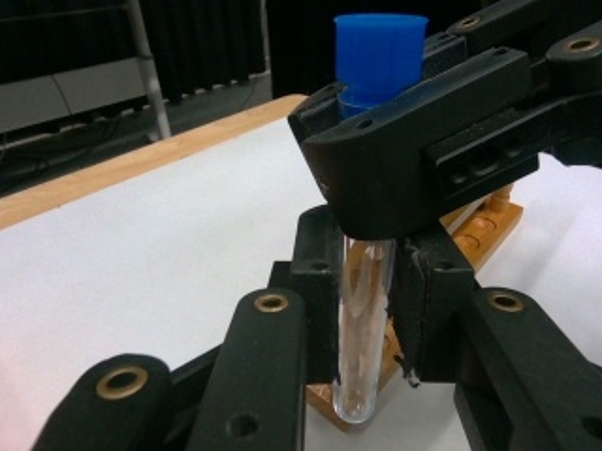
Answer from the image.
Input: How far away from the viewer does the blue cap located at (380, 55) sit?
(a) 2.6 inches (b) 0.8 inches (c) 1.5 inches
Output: (a)
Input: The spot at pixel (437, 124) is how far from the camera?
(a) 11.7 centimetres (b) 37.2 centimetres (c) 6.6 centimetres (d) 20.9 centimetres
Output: (c)
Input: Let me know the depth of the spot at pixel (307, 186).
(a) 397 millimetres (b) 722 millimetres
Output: (a)
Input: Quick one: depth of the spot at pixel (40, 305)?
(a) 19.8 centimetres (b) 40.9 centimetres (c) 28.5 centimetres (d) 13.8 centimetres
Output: (c)
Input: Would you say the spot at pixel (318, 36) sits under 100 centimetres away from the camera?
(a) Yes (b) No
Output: (b)
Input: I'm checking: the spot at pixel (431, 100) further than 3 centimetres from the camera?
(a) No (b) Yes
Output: (b)
